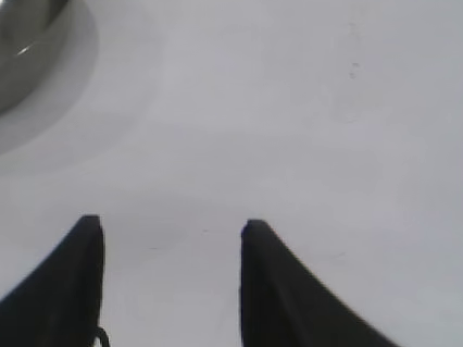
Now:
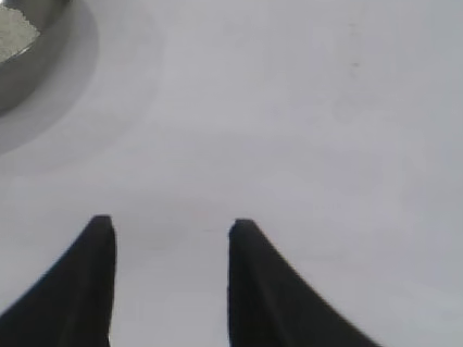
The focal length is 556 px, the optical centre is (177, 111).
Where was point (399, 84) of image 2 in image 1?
[399, 84]
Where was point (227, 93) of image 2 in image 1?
[227, 92]
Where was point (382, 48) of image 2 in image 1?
[382, 48]
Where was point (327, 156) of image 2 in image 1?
[327, 156]
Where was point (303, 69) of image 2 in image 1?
[303, 69]
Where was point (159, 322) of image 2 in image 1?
[158, 323]
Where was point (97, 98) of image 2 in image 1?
[96, 98]
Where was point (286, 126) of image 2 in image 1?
[286, 126]
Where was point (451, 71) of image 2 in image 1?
[452, 71]
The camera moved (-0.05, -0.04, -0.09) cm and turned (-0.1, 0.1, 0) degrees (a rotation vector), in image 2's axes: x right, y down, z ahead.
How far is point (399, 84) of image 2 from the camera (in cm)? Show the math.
In image 1: (399, 84)
Lens distortion: small
Corrected for the turn = (399, 84) rotated by (0.1, -0.1, 0) degrees = (398, 83)
Parallax in x = 398 - 399 = -1 px, too small to triangulate
Depth by eye ≈ 33.0 cm
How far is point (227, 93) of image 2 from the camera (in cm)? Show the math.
In image 1: (227, 92)
Lens distortion: small
Corrected for the turn = (227, 92) rotated by (0.1, -0.1, 0) degrees = (226, 91)
Parallax in y = 91 - 93 = -2 px, too small to triangulate
Depth by eye ≈ 32.5 cm
